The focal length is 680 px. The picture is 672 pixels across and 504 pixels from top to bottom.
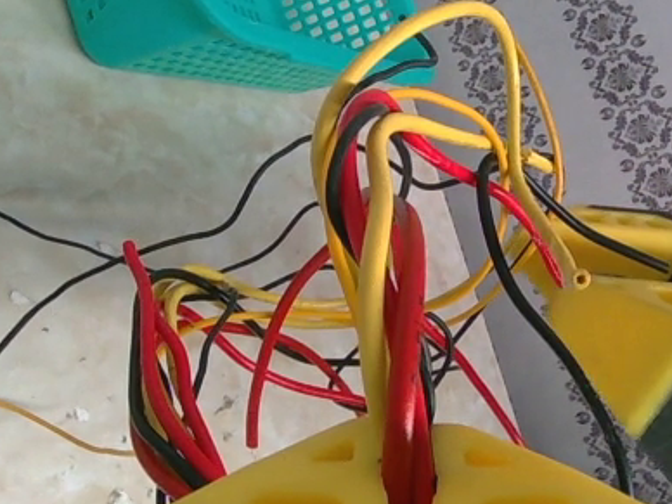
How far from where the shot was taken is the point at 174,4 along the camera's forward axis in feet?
1.019

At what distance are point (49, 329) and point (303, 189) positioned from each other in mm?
231

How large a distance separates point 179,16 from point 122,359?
0.159 m

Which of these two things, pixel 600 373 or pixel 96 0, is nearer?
pixel 600 373

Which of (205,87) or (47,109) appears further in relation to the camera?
(205,87)

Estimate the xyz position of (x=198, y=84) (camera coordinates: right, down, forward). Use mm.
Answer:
(-86, -106, 434)

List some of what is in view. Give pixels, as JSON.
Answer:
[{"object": "cables", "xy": [383, 222]}]

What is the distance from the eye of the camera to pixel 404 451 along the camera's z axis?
0.075m

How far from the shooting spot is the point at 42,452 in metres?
0.282

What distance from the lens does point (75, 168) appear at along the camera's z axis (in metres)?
0.337

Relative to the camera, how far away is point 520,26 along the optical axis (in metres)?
0.741

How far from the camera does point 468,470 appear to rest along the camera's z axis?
0.077 m

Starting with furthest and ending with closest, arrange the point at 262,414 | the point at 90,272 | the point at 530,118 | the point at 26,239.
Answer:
the point at 530,118, the point at 262,414, the point at 90,272, the point at 26,239

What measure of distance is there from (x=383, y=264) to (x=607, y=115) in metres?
0.689

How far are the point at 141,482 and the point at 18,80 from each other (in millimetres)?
191

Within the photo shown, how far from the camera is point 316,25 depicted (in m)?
0.517

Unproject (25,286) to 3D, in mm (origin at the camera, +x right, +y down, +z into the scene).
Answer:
(-128, 14, 298)

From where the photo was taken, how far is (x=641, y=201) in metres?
0.677
